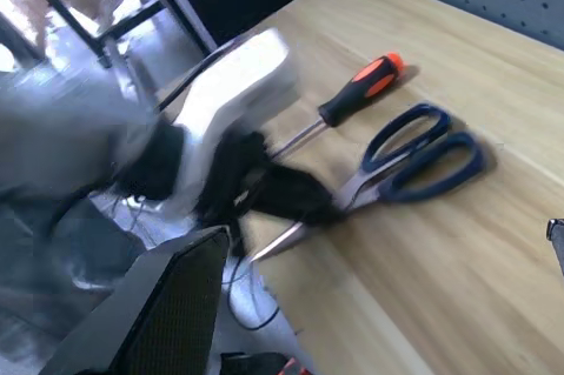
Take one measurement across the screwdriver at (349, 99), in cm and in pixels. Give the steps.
True span ~ 12.0 cm
Opposite edges: (296, 147), (400, 56)
Apparent span = sqrt((400 - 296)**2 + (147 - 56)**2) = 138 px
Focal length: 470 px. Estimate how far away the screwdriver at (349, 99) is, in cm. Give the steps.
Distance from the camera = focal length * true span / apparent span = 470 * 12.0 / 138 = 40.9 cm
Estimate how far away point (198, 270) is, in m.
0.086
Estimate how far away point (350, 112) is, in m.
0.411
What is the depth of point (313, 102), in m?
0.446
